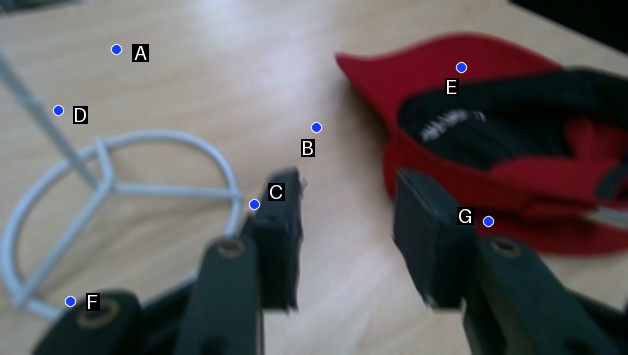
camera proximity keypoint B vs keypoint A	keypoint B
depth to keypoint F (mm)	170
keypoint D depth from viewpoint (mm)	260
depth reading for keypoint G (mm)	204
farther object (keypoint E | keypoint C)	keypoint E
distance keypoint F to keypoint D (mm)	170
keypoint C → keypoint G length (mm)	152
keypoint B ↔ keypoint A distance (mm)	225
